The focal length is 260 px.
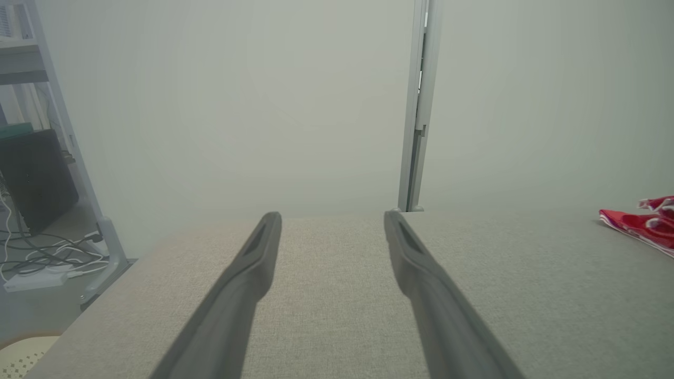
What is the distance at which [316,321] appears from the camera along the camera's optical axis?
0.848 ft

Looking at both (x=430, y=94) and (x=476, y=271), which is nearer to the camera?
(x=476, y=271)

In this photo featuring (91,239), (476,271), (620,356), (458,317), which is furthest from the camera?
(91,239)

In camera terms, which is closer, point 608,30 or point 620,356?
point 620,356

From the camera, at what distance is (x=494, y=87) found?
0.714 metres

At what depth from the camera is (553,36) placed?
66.3cm

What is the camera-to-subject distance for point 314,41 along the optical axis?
65.0 centimetres

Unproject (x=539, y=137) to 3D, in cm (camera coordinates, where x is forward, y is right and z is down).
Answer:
(77.1, 61.5, -19.3)

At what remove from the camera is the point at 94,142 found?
0.710m

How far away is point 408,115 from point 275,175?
1.400 ft

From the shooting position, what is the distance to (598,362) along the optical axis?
21.2 centimetres

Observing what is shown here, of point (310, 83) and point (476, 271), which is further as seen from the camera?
point (310, 83)

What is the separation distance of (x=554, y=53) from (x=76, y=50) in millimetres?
1269

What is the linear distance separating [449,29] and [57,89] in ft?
3.461

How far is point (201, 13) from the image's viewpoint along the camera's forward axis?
61.0cm

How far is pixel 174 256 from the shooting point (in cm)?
38.8

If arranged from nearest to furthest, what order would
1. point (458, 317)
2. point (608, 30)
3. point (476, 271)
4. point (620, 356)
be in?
point (458, 317), point (620, 356), point (476, 271), point (608, 30)

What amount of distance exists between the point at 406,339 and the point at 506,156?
30.21 inches

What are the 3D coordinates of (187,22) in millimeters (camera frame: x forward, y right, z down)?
(616, -371, -440)

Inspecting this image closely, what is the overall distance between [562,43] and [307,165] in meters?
0.778

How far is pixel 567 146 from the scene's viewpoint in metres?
0.783

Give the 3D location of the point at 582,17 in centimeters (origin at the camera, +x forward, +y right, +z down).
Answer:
(64.3, 64.9, -49.0)

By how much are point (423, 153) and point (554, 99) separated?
1.328 feet
